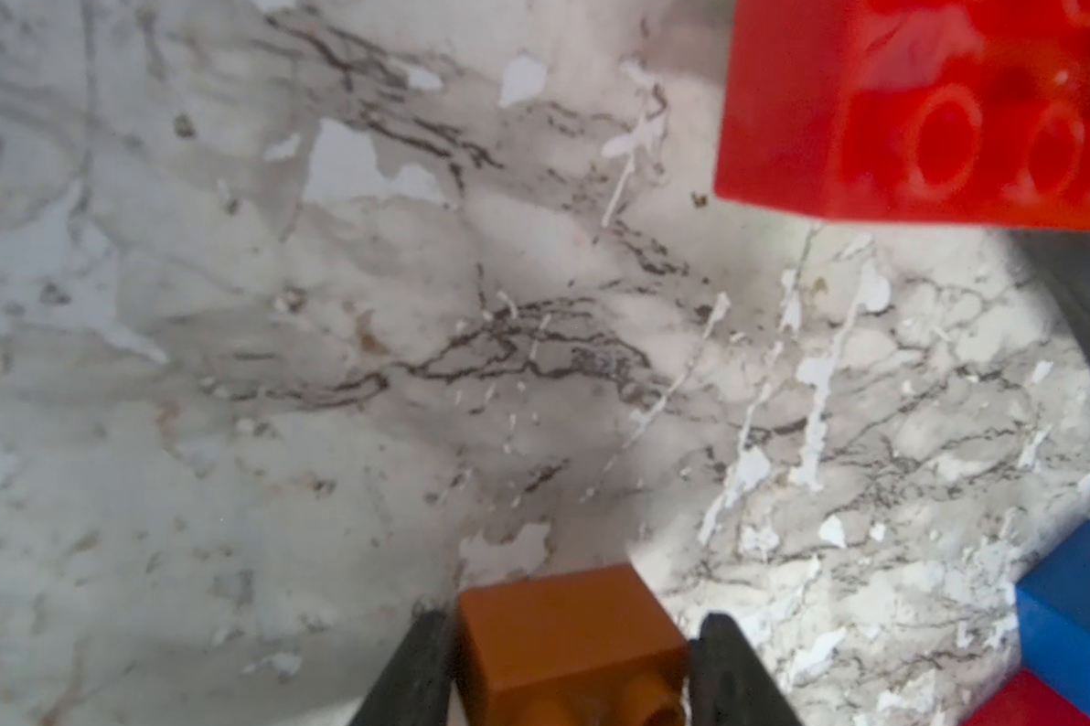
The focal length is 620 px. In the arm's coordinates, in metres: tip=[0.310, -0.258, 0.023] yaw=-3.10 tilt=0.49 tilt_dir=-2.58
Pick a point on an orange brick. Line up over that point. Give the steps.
Orange brick: at (571, 645)
Going straight down, the gripper lands at: (564, 637)
Error right in the image ≈ -0.003 m
Error up in the image ≈ 0.005 m
Image right, in the arm's axes = (cos(yaw), sin(yaw)) = (cos(-3.10), sin(-3.10)) = (-0.999, -0.042)
Image up, in the arm's axes = (-sin(yaw), cos(yaw)) = (0.042, -0.999)
Move = error right × image right + error up × image up = -0.003 × (-0.999, -0.042) + 0.005 × (0.042, -0.999) = (0.003, -0.005) m
Goal = tip + move = (0.310, -0.258) + (0.003, -0.005) = (0.313, -0.263) m
Distance to move = √(0.003² + (-0.005)²) = 0.006 m
Lined up before the move (within 0.02 m)? 0.006 < 0.02, so yes
